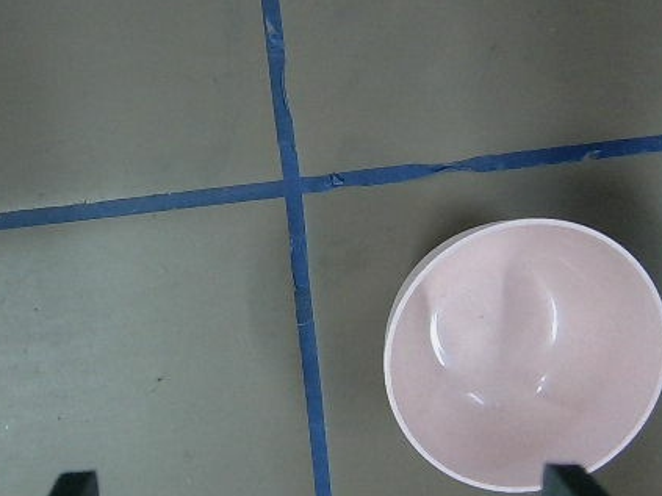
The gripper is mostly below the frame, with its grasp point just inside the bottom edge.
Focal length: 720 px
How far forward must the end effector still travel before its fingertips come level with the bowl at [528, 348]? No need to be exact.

28 cm

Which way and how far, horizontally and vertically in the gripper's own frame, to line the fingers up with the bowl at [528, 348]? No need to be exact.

15 cm right / 5 cm down

